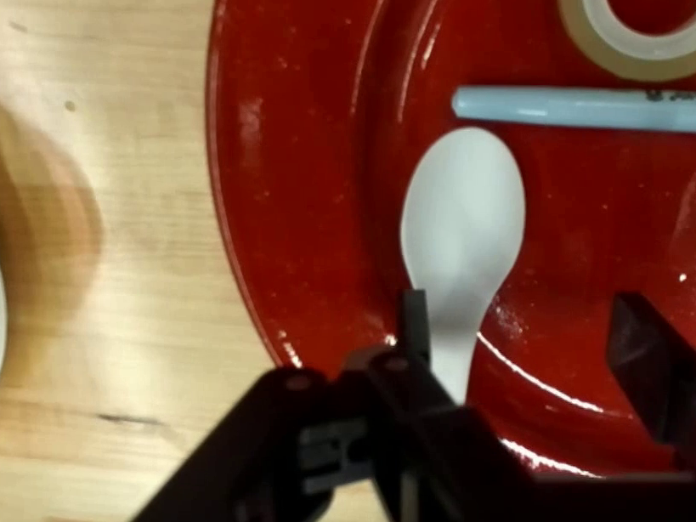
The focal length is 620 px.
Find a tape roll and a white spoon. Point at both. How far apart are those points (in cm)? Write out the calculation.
Tape roll: pixel (641, 56), depth ≈ 14.7 cm
White spoon: pixel (463, 216), depth ≈ 16.9 cm
Difference across the image ≈ 5.4 cm
Depth difference = 16.9 - 14.7 = 2.2 cm
Distance = sqrt(difference across the image^2 + depth difference^2) = sqrt(5.4^2 + 2.2^2) = 5.8 cm
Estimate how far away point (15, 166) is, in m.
0.191
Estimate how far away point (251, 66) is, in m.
0.149
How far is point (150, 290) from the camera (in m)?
0.201
